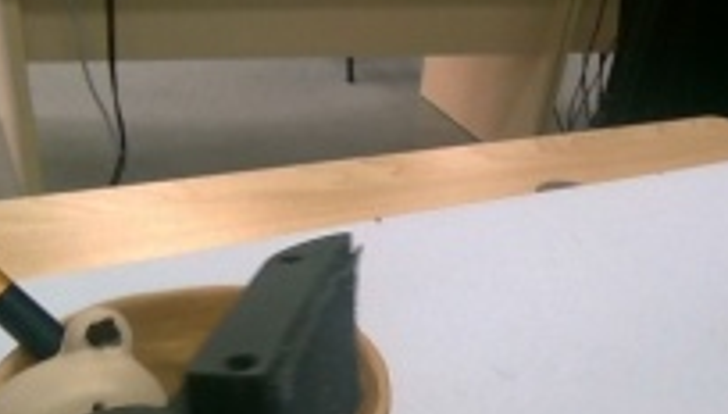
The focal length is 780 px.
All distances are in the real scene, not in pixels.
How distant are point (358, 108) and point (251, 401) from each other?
2.266 m

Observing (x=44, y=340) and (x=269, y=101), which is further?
(x=269, y=101)

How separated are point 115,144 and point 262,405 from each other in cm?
198.5

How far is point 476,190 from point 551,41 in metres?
1.522

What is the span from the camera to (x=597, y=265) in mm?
362

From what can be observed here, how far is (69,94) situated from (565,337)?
208.9cm

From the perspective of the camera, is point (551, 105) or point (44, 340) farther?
point (551, 105)

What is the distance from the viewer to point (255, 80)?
7.916 ft

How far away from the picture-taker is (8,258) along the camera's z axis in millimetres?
356

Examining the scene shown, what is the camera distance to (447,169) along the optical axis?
0.482 metres

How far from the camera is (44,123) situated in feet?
6.676

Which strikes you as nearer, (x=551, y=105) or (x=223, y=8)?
(x=223, y=8)

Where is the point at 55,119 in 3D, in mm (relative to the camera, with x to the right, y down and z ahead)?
(-746, -207, 2057)

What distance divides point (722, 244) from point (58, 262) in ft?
1.067

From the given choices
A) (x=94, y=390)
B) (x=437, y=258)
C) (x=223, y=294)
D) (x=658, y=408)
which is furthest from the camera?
(x=437, y=258)

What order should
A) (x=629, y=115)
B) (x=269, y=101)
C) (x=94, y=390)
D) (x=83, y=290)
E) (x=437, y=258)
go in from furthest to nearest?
(x=269, y=101) > (x=629, y=115) > (x=437, y=258) > (x=83, y=290) > (x=94, y=390)

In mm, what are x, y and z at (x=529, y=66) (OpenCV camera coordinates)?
(421, -352, 1944)

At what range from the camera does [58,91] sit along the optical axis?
2.214 metres

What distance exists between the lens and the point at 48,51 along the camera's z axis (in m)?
1.445

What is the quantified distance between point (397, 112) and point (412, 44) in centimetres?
54.1

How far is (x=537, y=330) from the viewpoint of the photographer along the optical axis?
31.2 cm

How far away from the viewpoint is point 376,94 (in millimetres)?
2430

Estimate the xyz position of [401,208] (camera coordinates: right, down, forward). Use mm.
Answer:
(22, 2, 432)
